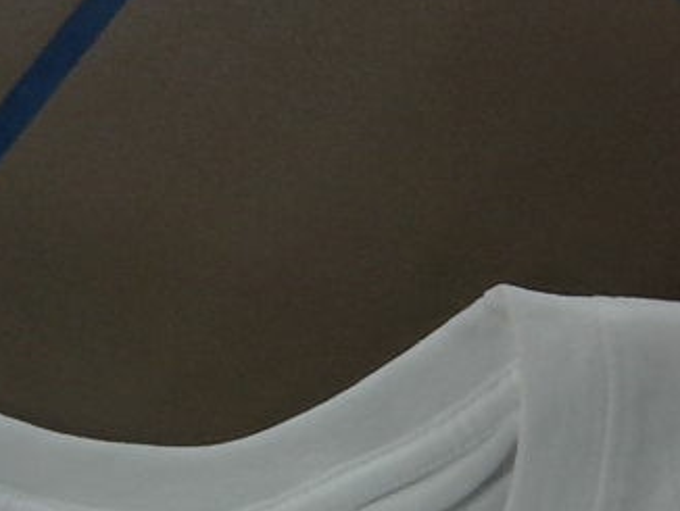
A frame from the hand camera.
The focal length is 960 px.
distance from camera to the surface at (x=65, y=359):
25.1 cm
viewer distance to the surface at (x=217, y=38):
25.6 cm
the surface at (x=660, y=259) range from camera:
23.4 cm
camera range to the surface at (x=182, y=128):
25.5 cm
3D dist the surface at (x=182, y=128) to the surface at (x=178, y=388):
6.8 cm
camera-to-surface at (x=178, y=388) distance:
24.7 cm
